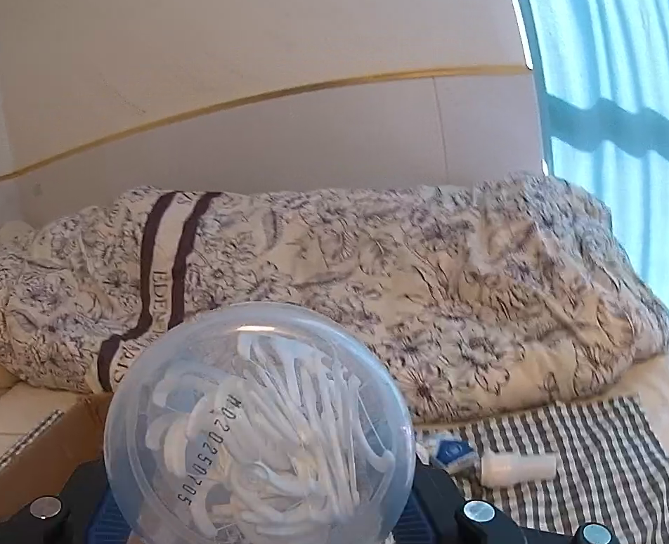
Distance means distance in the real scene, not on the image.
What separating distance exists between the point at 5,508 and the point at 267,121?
1276mm

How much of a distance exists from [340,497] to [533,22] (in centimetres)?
155.7

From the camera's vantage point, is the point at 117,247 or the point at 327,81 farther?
the point at 327,81

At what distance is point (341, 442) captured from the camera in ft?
0.261

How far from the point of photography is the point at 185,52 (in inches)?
51.77

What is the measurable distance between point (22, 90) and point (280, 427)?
81.47 inches

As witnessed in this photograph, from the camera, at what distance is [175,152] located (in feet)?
4.635

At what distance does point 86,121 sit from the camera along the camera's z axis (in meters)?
1.431

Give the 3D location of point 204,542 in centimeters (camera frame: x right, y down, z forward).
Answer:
(-2.4, 5.4, 7.2)

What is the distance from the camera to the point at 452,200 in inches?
36.34

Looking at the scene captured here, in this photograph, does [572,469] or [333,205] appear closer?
[572,469]

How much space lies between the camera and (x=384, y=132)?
1.307 metres

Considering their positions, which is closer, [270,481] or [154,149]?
[270,481]

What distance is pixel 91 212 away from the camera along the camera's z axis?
1.098 meters

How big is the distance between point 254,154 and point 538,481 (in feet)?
4.063

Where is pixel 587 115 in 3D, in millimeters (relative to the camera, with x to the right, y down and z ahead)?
(896, -550, 1253)

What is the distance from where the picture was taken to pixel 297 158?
136.4 cm
